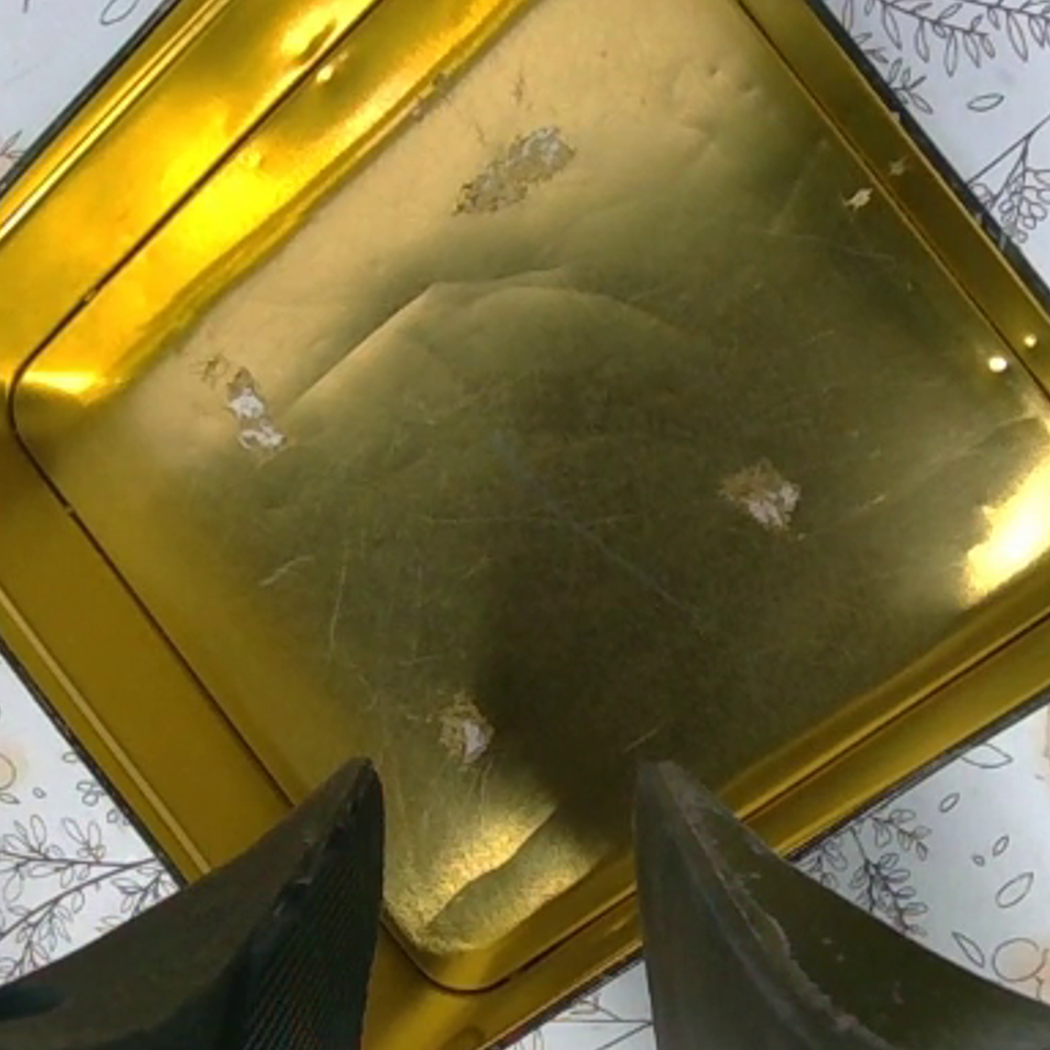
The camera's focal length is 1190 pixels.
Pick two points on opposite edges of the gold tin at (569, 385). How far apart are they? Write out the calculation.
True size ≈ 17.8 cm
Endpoints: (88, 754), (905, 130)
Size in the image = sqrt((905 - 88)^2 + (754 - 130)^2) = 1028 px
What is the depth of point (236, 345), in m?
0.243
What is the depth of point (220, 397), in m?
0.246
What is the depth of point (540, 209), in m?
0.224
